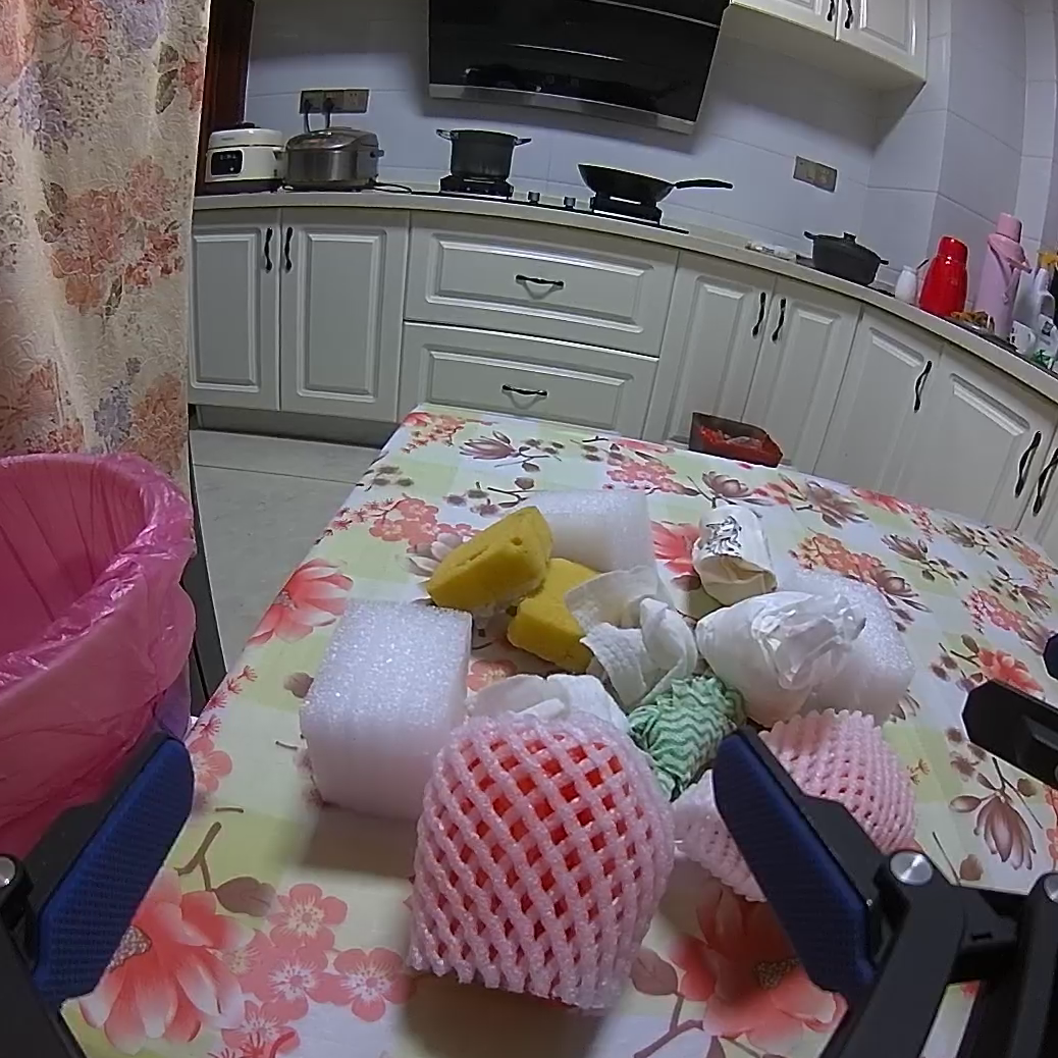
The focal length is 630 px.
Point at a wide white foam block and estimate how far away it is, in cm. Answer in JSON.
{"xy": [385, 699], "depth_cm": 21.3}
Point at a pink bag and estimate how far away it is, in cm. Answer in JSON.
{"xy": [0, 718], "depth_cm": 16.6}
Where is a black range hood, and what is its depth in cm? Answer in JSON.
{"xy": [606, 32], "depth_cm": 137.7}
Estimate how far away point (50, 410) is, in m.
0.38
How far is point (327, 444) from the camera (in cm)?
193.8
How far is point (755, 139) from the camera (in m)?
1.62
